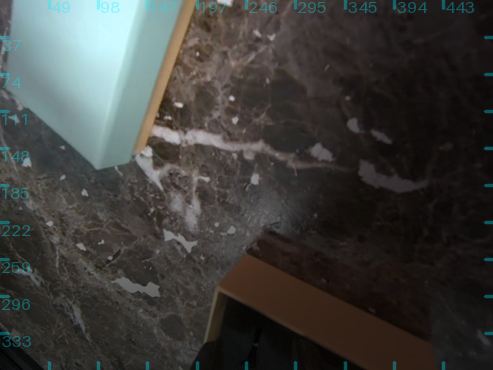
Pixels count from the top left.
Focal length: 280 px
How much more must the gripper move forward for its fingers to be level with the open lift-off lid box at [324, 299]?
around 0.017 meters
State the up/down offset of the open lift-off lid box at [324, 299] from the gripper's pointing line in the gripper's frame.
up by 0.008 meters
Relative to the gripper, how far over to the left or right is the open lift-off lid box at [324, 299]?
right by 0.027 meters
